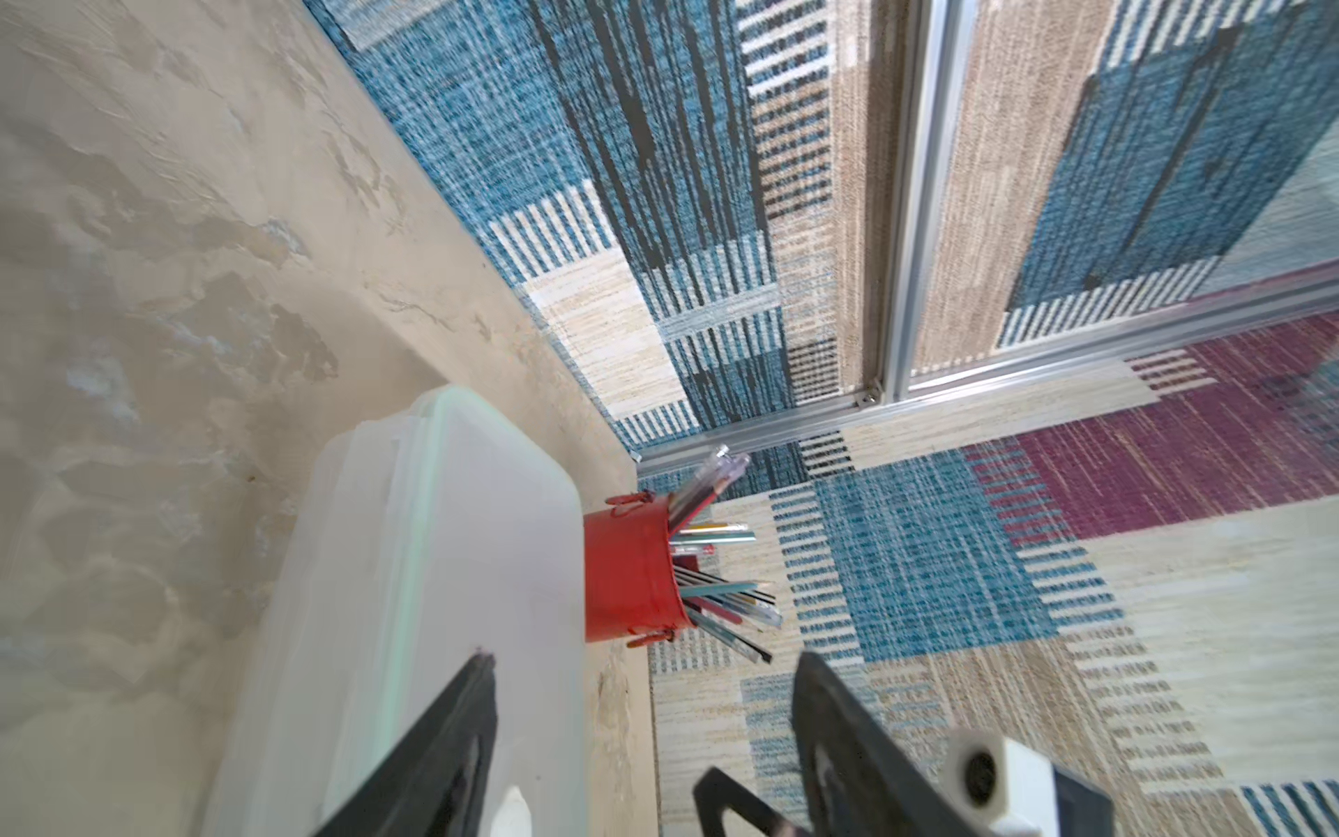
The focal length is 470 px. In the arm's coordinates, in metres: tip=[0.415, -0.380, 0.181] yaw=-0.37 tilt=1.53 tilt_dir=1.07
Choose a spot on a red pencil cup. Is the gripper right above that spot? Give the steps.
Red pencil cup: pixel (634, 605)
Where the gripper would land: (82, 779)
Error right in the picture ≈ 0.181 m
Error up in the picture ≈ 0.145 m
Picture right, in the arm's axes = (cos(yaw), sin(yaw)) = (cos(-0.37), sin(-0.37)) = (0.932, -0.362)
Picture up, in the arm's axes = (-sin(yaw), cos(yaw)) = (0.362, 0.932)
Move = error right × picture right + error up × picture up = 0.181 × (0.932, -0.362) + 0.145 × (0.362, 0.932) = (0.221, 0.070) m
New position = tip + move = (0.415, -0.380) + (0.221, 0.070) = (0.636, -0.310) m
Distance to move = √(0.221² + 0.070²) = 0.232 m
Lined up (within 0.02 m)? 0.232 ≥ 0.02, so no
